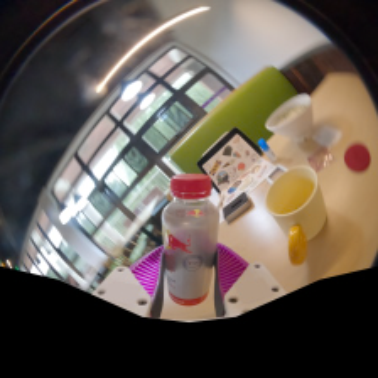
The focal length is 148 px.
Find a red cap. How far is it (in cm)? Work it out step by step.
Location: (193, 188)
Endpoints: (171, 186), (211, 186)
Size in the image = 211 − 171 = 40 px
True size ≈ 2.9 cm
Depth = focal length × true size / size in the image = 148 × 2.9 / 40 = 10.7 cm
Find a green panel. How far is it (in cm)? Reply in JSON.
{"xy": [245, 108], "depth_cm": 96.6}
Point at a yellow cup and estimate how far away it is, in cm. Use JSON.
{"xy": [296, 201], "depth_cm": 20.1}
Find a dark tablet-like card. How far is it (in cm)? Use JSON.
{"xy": [230, 161], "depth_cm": 58.6}
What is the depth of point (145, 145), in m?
2.82
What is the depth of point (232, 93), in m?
0.99
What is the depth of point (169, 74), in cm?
249.4
